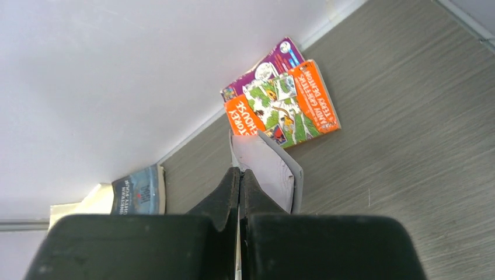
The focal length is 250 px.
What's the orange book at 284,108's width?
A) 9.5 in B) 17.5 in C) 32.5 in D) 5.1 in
D
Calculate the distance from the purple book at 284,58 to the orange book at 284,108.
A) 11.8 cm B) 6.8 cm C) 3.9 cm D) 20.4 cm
A
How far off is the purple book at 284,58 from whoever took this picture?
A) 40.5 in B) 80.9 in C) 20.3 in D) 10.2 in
C
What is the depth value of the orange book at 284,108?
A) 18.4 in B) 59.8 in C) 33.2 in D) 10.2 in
A
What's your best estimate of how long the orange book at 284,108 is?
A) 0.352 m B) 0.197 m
B
